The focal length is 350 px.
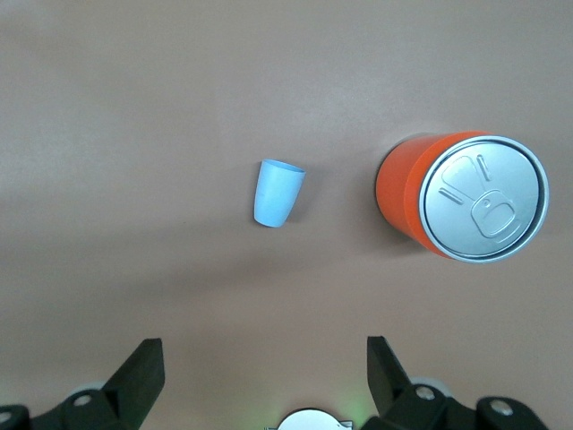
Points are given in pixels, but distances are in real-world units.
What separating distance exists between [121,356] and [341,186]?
0.563 meters

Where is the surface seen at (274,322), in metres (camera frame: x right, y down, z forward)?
(-0.029, 0.210, 0.688)

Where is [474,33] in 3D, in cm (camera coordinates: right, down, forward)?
(31.7, -31.2, 58.6)

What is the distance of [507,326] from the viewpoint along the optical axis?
67.9cm

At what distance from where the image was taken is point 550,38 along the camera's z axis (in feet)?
1.920

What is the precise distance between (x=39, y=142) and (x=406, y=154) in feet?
2.121

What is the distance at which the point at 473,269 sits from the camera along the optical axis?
0.661 m

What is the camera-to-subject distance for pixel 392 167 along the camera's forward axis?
1.846 feet

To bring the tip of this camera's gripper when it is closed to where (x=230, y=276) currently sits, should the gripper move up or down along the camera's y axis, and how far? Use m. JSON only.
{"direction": "down", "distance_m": 0.056}

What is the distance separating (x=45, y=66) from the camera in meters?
0.604

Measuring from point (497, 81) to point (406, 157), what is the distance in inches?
9.68

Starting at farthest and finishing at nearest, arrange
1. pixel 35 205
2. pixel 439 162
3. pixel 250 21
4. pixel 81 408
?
pixel 35 205, pixel 250 21, pixel 439 162, pixel 81 408

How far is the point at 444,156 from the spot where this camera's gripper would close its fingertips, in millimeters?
366

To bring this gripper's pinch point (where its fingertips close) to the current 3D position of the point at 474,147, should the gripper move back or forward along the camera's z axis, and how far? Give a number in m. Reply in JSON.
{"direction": "forward", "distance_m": 0.267}

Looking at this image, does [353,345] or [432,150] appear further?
[353,345]

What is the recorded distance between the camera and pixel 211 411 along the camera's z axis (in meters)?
0.727

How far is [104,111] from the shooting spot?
61.9 cm

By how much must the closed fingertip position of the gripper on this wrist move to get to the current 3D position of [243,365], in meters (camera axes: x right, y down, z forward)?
(-0.081, 0.246, 0.543)

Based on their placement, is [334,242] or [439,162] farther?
[334,242]

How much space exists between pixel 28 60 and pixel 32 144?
0.145 m

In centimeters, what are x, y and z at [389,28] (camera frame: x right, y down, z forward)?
(17.3, -32.1, 58.7)

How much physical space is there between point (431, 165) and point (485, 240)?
12.4cm

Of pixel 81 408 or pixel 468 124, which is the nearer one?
pixel 81 408

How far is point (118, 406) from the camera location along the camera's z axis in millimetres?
114

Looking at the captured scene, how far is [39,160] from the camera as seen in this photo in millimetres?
636

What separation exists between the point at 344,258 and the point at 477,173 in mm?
295

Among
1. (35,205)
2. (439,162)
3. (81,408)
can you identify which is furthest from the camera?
(35,205)
